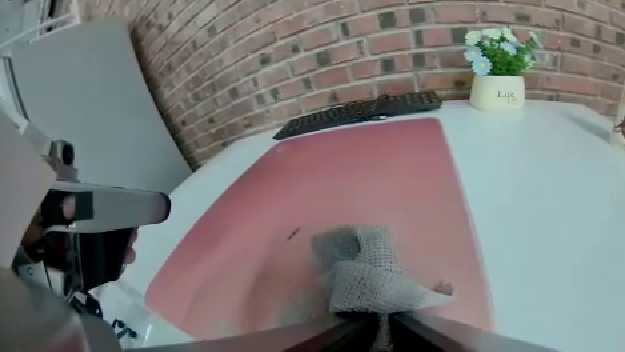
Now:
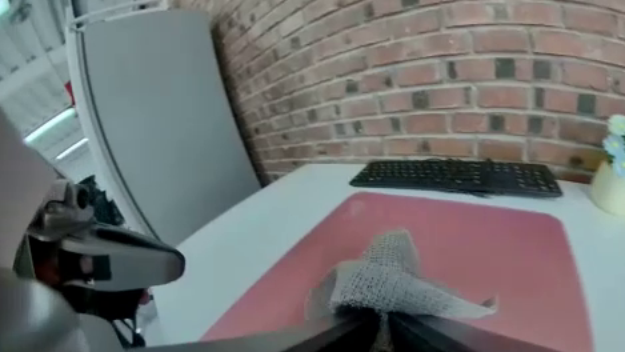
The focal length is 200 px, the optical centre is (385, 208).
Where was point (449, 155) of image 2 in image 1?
[355, 100]
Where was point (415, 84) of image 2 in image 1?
[317, 46]
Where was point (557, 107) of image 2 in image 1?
[435, 42]
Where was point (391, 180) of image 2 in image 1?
[307, 125]
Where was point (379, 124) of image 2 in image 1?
[292, 86]
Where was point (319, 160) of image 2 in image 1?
[246, 134]
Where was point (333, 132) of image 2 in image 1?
[255, 103]
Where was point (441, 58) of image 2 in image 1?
[335, 21]
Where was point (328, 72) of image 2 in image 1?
[243, 51]
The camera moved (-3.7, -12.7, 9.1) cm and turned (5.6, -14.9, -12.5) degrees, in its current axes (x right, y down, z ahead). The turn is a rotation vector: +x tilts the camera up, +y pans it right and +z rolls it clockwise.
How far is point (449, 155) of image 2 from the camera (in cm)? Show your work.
Match in image 1: (355, 100)
Lens distortion: too large to triangulate
Depth ≈ 48.3 cm
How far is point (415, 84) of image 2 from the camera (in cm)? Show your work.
Match in image 1: (317, 46)
Lens distortion: too large to triangulate
Depth ≈ 42.4 cm
